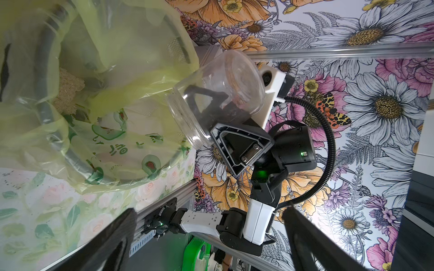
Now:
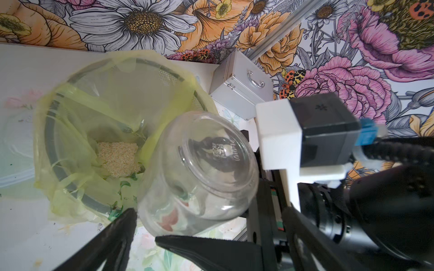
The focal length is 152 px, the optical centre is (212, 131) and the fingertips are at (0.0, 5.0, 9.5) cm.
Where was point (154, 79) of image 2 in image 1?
[163, 42]
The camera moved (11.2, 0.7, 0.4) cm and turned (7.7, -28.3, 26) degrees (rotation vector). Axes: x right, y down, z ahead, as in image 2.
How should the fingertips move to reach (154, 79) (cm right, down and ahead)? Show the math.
In image 1: (163, 42)
Lens distortion: small
Without the rotation = (163, 42) rotated by (-7.7, 28.3, -26) degrees = (213, 83)
Disparity in x = 213 − 154 = 59 px
Pixels from centre = 213 − 212 = 1 px
Depth = (focal length × move right − pixels from centre × move ahead) / disparity = (152 × 11.2 − 1 × 0.4) / 59 = (1702.4 − 0.4) / 59 = 1702 / 59 = 28.8 cm
Right of the camera ≈ -10.9 cm
Down from the camera ≈ -9.2 cm
From the fingertips = (right, down, depth) − fingertips = (-10.9, -9.2, 28.8) − (0.0, 5.0, 9.5) = (-10.9, -14.2, 19.3) cm
Between the fingers? no
